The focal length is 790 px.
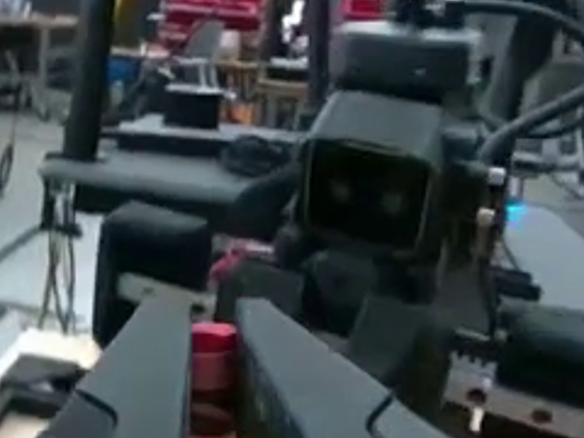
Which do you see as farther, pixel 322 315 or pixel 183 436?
pixel 322 315

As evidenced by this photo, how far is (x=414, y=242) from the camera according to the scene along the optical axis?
0.913 ft

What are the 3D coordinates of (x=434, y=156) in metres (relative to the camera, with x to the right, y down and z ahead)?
(0.045, -0.021, 0.273)

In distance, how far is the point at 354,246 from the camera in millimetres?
287

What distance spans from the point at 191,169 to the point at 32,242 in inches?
114.13

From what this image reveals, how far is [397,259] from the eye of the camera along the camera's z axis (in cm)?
28.3

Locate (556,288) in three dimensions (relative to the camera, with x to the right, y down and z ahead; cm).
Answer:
(31.4, 8.4, 104.3)

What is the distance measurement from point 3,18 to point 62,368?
505.0 centimetres

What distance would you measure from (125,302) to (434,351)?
0.120 meters

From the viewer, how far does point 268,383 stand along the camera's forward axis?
8.0 cm

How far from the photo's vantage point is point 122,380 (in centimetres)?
7.7

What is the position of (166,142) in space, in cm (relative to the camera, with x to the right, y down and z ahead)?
(-18.8, -11.4, 116.0)

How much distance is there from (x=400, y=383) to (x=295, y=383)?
18.5 centimetres

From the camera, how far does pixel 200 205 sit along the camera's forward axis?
3.235 ft

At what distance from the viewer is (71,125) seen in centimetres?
104.0

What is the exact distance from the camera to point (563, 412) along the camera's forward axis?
274 millimetres

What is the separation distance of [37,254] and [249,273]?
3.515 metres

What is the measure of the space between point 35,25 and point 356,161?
552.0 centimetres

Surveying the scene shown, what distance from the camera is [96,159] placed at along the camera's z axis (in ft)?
3.487
